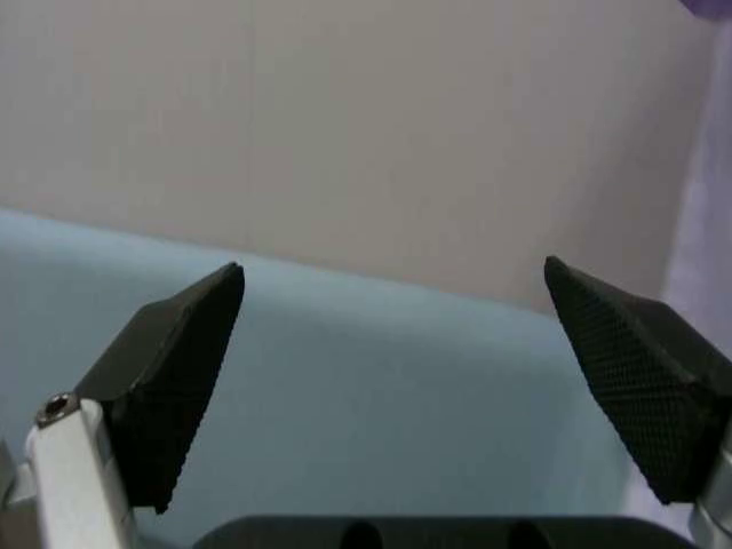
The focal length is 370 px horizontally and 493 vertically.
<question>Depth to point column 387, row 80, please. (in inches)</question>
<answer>About 22.7 inches.</answer>
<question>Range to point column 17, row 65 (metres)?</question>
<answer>It's roughly 0.711 metres from the lens.</answer>
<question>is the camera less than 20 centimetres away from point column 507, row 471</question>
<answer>no</answer>
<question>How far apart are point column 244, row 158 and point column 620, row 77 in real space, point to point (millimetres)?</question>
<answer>The distance is about 582 millimetres.</answer>
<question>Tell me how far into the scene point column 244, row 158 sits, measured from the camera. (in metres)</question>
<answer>I'd say 0.651 metres.</answer>
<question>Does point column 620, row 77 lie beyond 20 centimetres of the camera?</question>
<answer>yes</answer>
